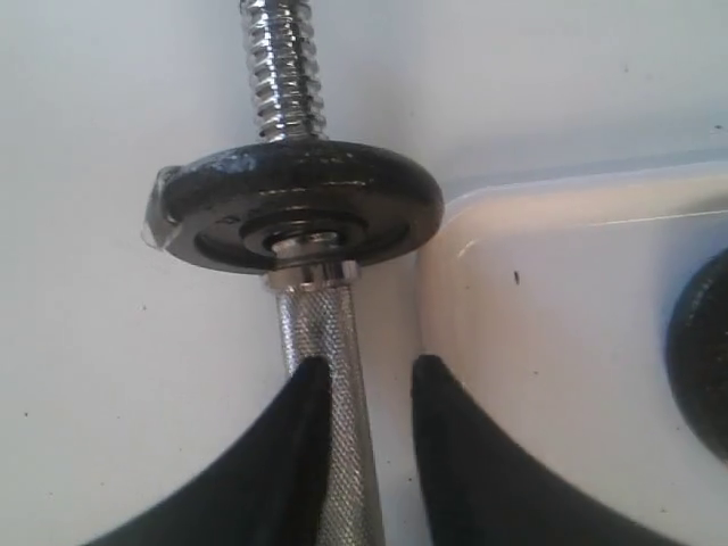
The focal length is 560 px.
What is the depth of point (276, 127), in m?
0.173
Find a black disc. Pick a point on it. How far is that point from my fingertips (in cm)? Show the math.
Where the fingertips would meet: pixel (369, 396), depth ≈ 12.0 cm
Black disc: pixel (218, 211), depth ≈ 14.6 cm
Forward = object depth − fingertip depth = 14.6 − 12.0 = 2.6 cm
Right of the fingertips ≈ -3.9 cm
Down from the fingertips ≈ -4.1 cm
Distance = √(forward² + right² + down²) = √(2.6² + (-3.9)² + (-4.1)²) = 6.2 cm
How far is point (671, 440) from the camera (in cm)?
20.5
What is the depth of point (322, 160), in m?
0.138
